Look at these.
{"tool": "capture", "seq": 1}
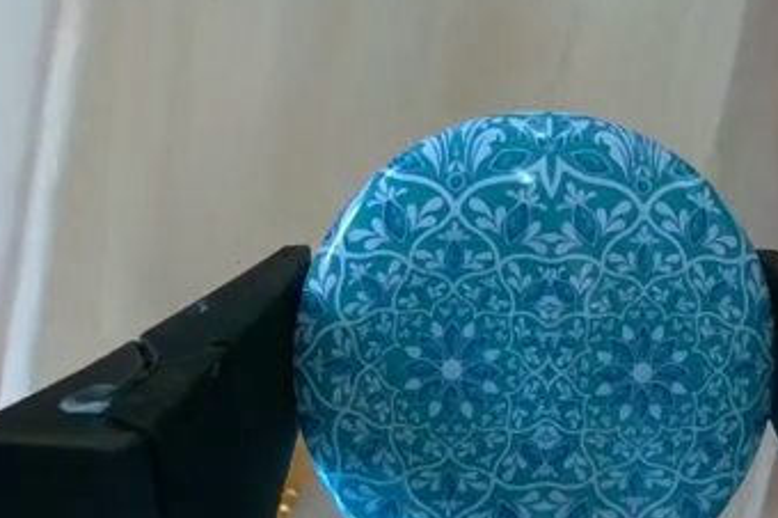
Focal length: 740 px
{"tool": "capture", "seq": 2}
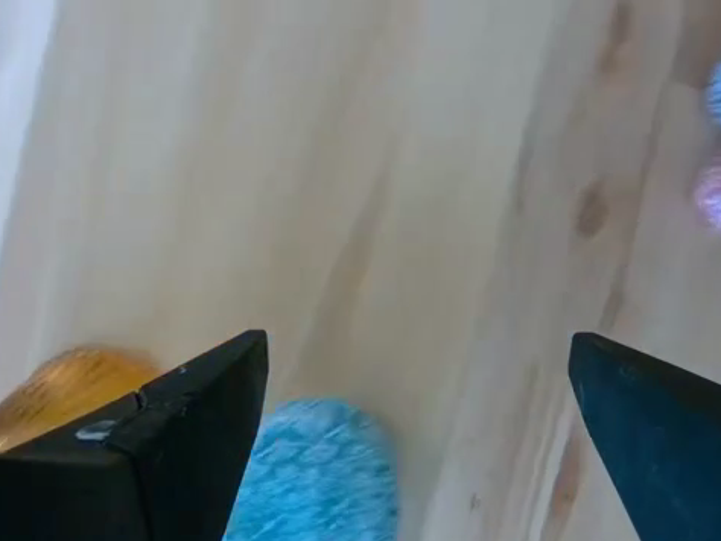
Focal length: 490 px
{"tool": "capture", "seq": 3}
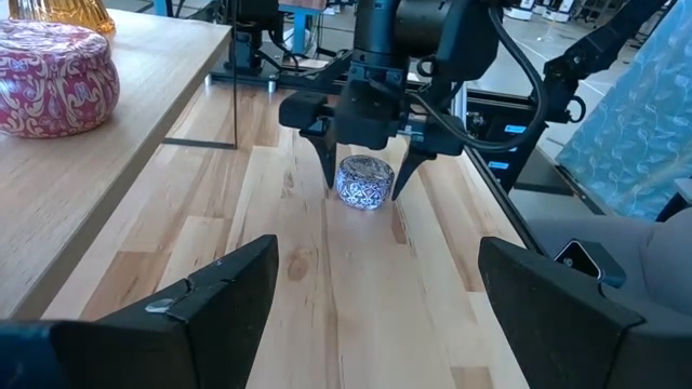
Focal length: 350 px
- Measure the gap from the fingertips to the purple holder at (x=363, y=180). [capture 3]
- 263 mm
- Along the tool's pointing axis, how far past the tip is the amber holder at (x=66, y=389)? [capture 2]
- 58 mm
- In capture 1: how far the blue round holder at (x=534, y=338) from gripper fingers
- 23 mm
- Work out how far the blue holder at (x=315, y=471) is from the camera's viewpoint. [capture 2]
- 155 mm
